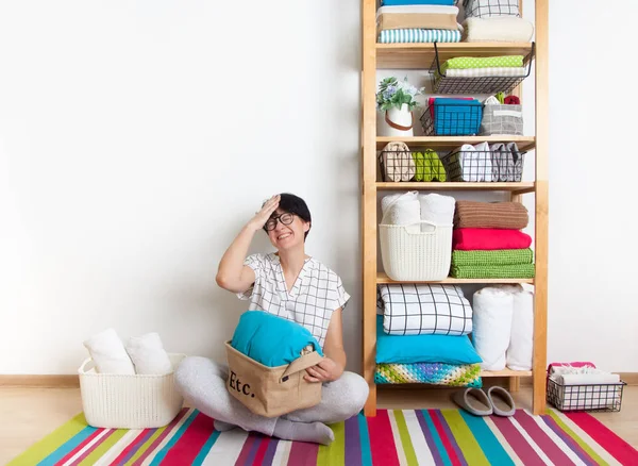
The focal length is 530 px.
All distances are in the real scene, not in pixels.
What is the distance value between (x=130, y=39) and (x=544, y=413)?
2455 mm

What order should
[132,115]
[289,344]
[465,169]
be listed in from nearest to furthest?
[289,344]
[465,169]
[132,115]

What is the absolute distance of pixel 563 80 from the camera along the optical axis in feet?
8.02

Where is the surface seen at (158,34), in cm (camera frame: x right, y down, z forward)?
(-75, -93, 247)

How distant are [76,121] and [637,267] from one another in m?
2.73

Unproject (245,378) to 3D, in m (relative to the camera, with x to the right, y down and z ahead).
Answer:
(-0.25, 0.50, 1.81)

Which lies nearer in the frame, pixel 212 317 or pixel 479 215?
pixel 479 215

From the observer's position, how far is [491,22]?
2.10 m

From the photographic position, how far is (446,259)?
2.08 metres

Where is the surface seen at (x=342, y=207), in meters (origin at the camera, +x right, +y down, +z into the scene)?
(0.11, -0.12, 2.47)

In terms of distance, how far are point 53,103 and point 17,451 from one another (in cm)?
154

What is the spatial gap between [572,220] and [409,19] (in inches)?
47.1

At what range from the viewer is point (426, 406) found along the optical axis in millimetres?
2262

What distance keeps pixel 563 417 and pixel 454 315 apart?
0.60 metres

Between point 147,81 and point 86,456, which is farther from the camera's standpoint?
point 147,81

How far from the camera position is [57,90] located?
2508 millimetres

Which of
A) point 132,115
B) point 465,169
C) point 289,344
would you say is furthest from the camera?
point 132,115

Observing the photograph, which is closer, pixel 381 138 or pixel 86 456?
pixel 86 456

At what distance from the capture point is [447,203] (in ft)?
6.81

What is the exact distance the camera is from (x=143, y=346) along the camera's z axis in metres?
2.09

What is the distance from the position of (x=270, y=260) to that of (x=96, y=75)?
4.09 feet

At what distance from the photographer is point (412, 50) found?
2180mm

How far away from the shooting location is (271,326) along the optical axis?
183cm
